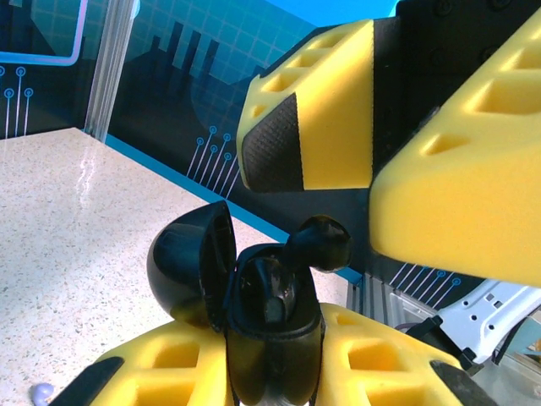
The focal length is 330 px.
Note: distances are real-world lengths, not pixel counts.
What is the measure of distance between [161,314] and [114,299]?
0.06m

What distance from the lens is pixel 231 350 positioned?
0.07m

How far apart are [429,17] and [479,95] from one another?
0.07m

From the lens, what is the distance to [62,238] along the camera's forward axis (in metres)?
0.47

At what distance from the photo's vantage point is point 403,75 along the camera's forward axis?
11.9cm

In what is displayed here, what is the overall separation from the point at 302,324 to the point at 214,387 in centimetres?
2.1

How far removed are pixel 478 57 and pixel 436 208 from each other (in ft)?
0.26

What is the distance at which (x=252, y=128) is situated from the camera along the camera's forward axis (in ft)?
0.27

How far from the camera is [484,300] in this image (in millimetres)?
379

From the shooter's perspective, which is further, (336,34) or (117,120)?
(117,120)

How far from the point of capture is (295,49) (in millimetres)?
113

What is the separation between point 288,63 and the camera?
0.10 m

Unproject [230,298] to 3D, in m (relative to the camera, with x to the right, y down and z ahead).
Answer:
(-0.010, 0.023, 0.078)

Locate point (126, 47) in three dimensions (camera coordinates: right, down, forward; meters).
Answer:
(-0.316, -0.340, 0.716)

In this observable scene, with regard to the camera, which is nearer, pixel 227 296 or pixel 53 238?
pixel 227 296

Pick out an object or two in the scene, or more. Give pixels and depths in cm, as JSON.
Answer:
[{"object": "black glossy round charging case", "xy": [270, 339], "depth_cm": 6.7}]

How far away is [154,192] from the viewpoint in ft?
2.18

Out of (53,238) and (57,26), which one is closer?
(53,238)
